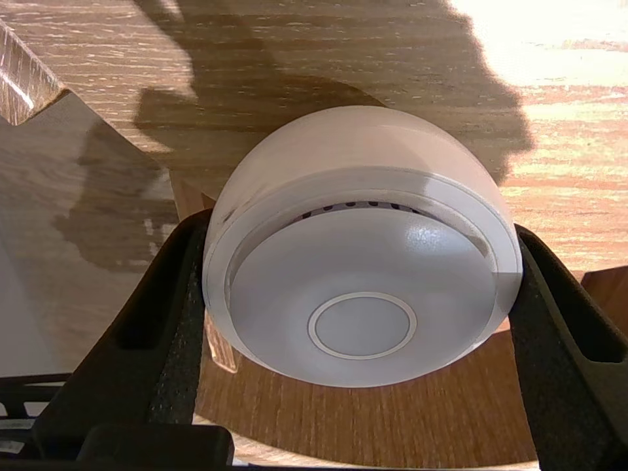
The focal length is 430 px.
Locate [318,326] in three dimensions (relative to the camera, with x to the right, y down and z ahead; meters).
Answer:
(0.001, 0.024, 0.111)

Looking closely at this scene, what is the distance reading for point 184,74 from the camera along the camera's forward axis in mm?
131

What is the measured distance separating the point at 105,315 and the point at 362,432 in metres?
0.947

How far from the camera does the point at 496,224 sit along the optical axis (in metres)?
0.098

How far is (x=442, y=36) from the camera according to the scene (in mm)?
122

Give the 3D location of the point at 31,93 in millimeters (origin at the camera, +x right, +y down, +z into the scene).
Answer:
(-88, -44, 133)

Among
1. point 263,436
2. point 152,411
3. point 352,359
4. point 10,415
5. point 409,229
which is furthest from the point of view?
point 10,415

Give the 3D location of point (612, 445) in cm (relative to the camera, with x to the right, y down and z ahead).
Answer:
(4.9, 3.5, 6.8)

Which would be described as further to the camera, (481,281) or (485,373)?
(485,373)

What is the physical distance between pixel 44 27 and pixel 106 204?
812mm

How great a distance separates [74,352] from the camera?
1130 millimetres

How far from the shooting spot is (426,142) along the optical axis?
0.101m

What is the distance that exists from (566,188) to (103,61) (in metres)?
0.160

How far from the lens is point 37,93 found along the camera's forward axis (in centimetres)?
13.3

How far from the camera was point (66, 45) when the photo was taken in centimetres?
13.0

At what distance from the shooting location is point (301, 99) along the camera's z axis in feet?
0.438

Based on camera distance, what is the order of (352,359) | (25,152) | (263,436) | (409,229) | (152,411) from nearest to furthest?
1. (152,411)
2. (409,229)
3. (352,359)
4. (263,436)
5. (25,152)

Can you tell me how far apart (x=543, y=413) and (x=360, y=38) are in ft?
0.355

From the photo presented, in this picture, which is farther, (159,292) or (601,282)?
(601,282)

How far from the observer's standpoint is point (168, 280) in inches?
4.05

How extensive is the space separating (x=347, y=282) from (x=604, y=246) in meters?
0.122

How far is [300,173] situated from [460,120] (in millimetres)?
70

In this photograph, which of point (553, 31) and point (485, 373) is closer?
point (553, 31)
